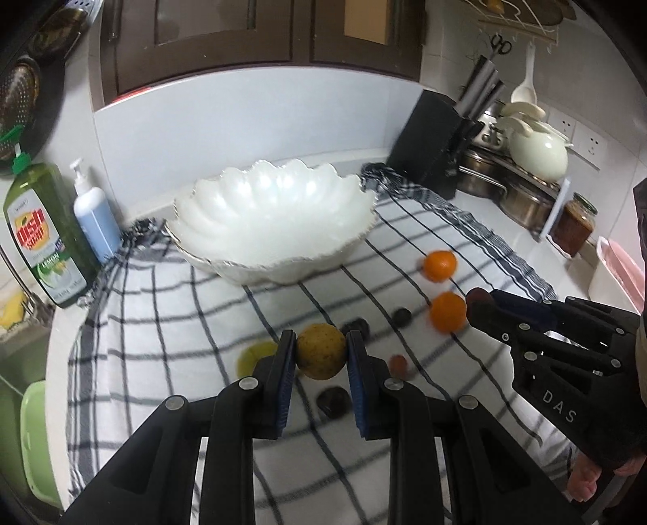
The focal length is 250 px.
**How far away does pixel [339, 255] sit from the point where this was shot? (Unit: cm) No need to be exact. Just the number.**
25

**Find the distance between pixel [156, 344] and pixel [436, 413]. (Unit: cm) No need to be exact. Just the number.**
27

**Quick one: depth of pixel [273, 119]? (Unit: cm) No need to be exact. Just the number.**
38

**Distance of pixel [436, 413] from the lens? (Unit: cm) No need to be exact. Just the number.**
6

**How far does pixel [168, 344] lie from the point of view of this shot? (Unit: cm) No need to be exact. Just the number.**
22

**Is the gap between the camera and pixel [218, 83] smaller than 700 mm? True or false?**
True

